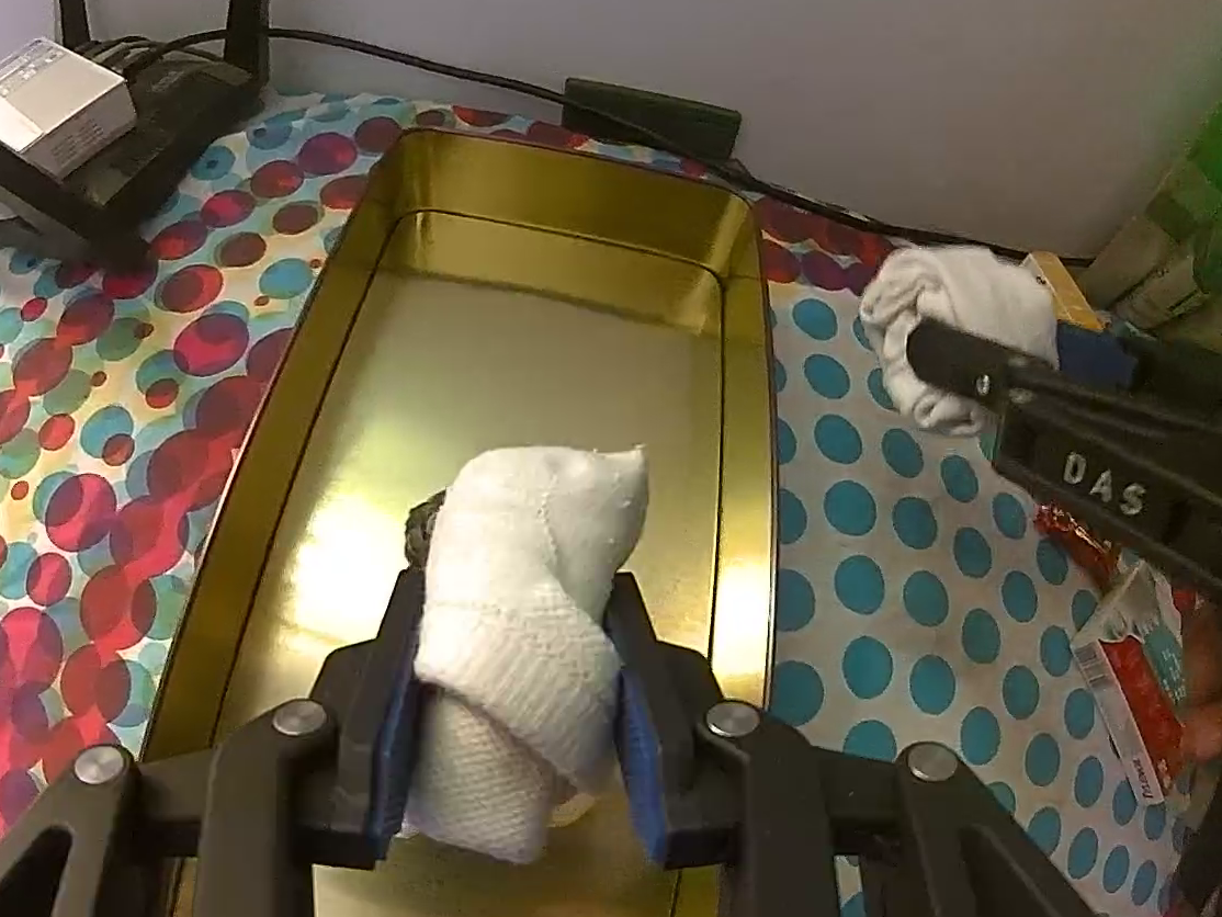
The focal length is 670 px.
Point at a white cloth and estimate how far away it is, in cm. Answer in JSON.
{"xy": [533, 535], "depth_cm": 10.7}
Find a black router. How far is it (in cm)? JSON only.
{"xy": [192, 94], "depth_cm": 30.6}
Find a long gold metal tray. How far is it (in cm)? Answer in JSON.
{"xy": [502, 293], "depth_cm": 28.3}
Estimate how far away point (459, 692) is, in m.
0.091
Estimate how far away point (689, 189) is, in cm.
26.3
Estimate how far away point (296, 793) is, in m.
0.068
